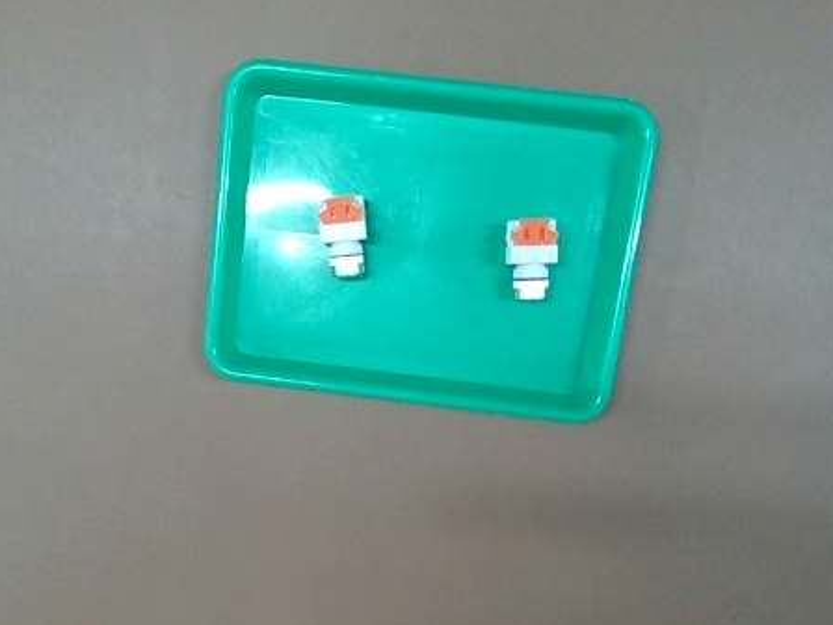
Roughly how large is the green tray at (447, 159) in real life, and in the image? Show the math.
True span ≈ 33.7 cm
Opposite edges: (216, 218), (633, 265)
Apparent span = √((633 − 216)² + (265 − 218)²) = 420 px
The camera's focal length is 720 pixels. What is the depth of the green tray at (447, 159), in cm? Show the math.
Distance = focal length × true span ÷ apparent span = 720 × 33.7 ÷ 420 = 57.8 cm
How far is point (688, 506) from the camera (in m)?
0.627
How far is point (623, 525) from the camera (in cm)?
63.3
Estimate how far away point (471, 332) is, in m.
0.610
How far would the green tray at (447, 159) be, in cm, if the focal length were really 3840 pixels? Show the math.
Distance = focal length × true span ÷ apparent span = 3840 × 33.7 ÷ 420 = 308.1 cm
